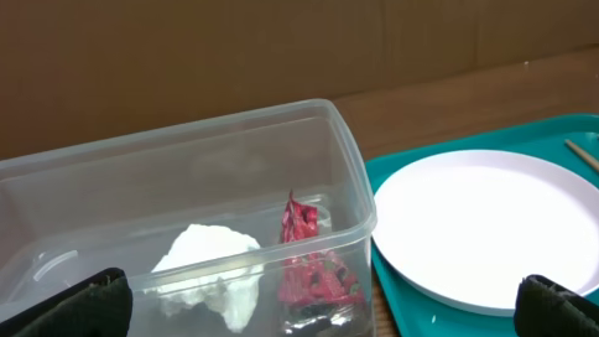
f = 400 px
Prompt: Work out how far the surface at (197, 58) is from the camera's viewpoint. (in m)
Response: 0.57 m

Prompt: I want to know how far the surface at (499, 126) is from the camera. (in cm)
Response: 46 cm

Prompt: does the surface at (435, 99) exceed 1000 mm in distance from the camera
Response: Nope

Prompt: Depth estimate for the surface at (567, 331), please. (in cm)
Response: 7 cm

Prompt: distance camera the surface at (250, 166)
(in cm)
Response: 38 cm

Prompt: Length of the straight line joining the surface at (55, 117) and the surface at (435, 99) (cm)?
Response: 56 cm

